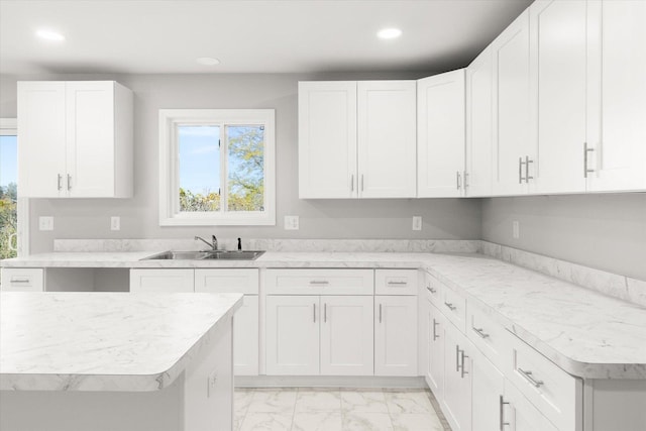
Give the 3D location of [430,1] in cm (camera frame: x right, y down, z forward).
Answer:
(60, -120, 248)

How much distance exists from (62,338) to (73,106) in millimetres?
2799

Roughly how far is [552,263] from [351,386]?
1.62m

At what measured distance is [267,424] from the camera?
267 cm

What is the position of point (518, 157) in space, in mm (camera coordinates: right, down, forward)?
(982, -289, 2230)

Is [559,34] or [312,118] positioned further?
[312,118]

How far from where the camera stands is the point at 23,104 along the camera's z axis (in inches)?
136

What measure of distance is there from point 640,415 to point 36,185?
12.9 ft

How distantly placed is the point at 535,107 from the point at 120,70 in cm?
321

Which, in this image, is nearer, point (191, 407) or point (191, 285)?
point (191, 407)

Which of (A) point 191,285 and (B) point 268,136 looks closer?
(A) point 191,285

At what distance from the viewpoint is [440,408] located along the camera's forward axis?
2.69 metres

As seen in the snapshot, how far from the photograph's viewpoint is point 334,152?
343cm

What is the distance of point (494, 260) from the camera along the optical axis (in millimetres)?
3105

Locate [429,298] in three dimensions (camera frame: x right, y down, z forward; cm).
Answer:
(70, 54, 291)

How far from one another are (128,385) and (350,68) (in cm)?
316

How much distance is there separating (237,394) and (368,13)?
2.65 metres

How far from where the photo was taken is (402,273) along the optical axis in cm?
312

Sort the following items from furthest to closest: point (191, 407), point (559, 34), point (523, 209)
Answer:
1. point (523, 209)
2. point (559, 34)
3. point (191, 407)

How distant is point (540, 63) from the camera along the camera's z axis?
1980 mm

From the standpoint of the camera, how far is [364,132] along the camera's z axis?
135 inches

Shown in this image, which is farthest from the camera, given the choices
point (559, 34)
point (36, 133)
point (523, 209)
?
point (36, 133)

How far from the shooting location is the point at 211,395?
4.83 feet
